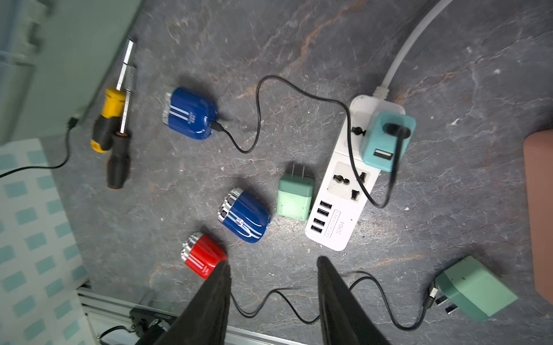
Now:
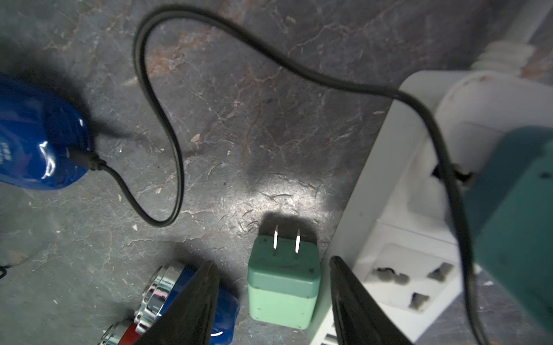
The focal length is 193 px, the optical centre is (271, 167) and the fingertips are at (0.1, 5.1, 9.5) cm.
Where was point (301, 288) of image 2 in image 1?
[303, 191]
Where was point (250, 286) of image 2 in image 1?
[279, 190]
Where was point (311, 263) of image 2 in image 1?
[309, 181]
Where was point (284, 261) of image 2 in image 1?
[296, 180]
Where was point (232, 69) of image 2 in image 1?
[281, 93]
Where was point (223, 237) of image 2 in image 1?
[266, 175]
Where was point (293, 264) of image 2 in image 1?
[300, 181]
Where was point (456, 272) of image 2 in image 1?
[368, 177]
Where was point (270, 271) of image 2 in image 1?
[289, 182]
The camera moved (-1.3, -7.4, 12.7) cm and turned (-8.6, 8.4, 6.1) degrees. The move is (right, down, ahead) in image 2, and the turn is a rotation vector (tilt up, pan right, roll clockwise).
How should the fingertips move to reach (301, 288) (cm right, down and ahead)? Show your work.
Same point in image 1: (303, 191)
Lens distortion: small
Without the rotation = (303, 191) rotated by (8.6, -8.4, -6.1) degrees = (275, 160)
Parallax in y = 160 - 288 = -128 px
Pixels from centre = 160 - 167 = -7 px
Depth = (focal length · move down - pixels from centre · move ahead) / parallax = (193 · (-7.4) - (-7) · 12.7) / (-128) = (-1428.2 - (-88.9)) / (-128) = -1339.3 / (-128) = 10.5 cm
Right of the camera ≈ 1.6 cm
Down from the camera ≈ 6.2 cm
Offset = (right, down, depth) - fingertips = (1.6, 6.2, 10.5) - (0.1, 5.1, 9.5) = (1.5, 1.1, 1.0) cm
Between the fingers? maybe
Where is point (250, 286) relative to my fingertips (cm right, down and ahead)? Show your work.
Same point in image 1: (279, 190)
Lens distortion: small
Without the rotation = (279, 190) rotated by (8.6, -8.4, -6.1) degrees = (252, 161)
Parallax in y = 161 - 286 = -125 px
Pixels from centre = 161 - 167 = -6 px
Depth = (focal length · move down - pixels from centre · move ahead) / parallax = (193 · (-7.4) - (-6) · 12.7) / (-125) = (-1428.2 - (-76.2)) / (-125) = -1352 / (-125) = 10.8 cm
Right of the camera ≈ -1.2 cm
Down from the camera ≈ 6.2 cm
Offset = (right, down, depth) - fingertips = (-1.2, 6.2, 10.8) - (0.1, 5.1, 9.5) = (-1.3, 1.1, 1.3) cm
Between the fingers? maybe
